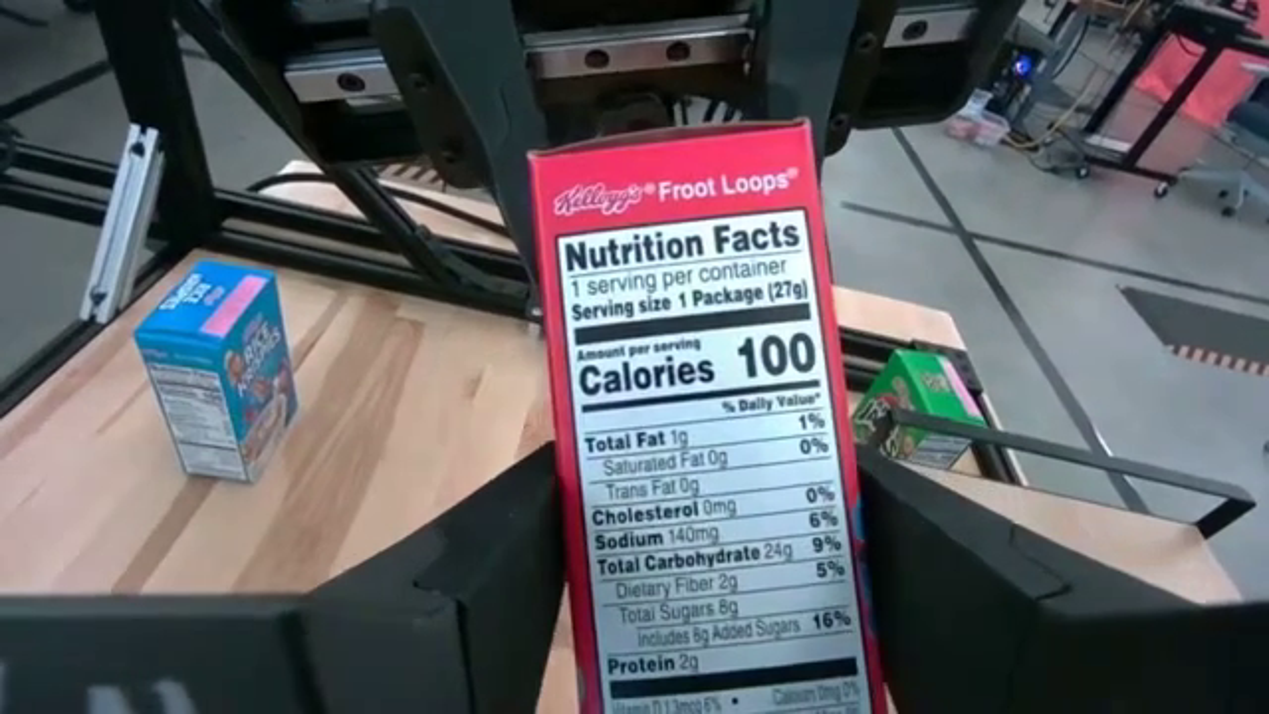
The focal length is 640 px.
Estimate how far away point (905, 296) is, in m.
2.466
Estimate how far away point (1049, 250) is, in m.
3.029
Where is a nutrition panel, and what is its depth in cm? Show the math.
Position in the image: (601, 594)
Opposite edges: (582, 485), (839, 460)
Apparent span = sqrt((839 - 582)**2 + (485 - 460)**2) = 258 px
Real span ~ 3.6 cm
Distance from the camera = focal length * real span / apparent span = 640 * 3.6 / 258 = 8.9 cm
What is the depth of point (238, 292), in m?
0.367
